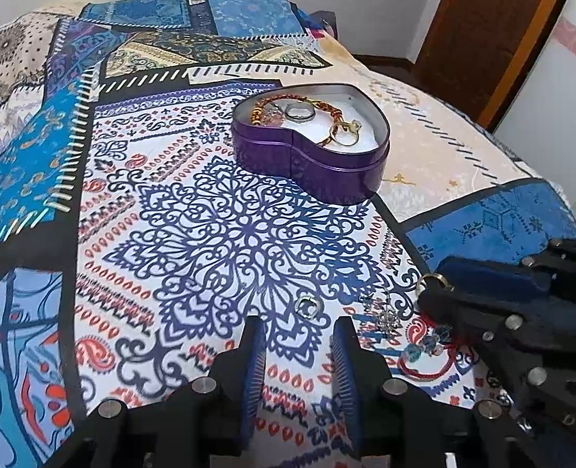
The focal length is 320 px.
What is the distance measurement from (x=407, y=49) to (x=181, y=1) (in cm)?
187.2

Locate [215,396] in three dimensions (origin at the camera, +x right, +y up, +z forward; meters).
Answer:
(-0.019, -0.042, 0.073)

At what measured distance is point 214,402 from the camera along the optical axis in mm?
72

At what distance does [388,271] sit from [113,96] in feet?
0.832

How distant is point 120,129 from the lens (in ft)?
0.681

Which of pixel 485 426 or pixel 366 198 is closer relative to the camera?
pixel 485 426

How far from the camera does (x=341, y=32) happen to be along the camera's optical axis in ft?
5.171

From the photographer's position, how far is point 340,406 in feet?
0.356

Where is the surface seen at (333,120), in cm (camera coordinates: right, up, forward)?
(3.0, 7.7, 20.4)

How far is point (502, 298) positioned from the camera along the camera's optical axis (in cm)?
12.4

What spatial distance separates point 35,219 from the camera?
0.411ft

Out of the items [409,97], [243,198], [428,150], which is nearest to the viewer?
[243,198]

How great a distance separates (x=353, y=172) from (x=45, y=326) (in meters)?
0.163

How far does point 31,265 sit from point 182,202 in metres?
0.091

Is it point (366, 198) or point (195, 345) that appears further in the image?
point (366, 198)

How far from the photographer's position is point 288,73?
28.8cm

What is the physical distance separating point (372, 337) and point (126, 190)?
154 mm

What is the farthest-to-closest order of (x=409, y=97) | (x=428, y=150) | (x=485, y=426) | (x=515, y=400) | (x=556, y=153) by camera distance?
1. (x=556, y=153)
2. (x=409, y=97)
3. (x=428, y=150)
4. (x=515, y=400)
5. (x=485, y=426)

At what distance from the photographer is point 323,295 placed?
0.469 feet

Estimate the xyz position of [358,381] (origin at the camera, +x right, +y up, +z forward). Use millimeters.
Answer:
(20, -41, 80)

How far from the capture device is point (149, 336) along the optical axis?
102 millimetres

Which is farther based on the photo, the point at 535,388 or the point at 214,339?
the point at 214,339

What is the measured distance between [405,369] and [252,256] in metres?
0.088
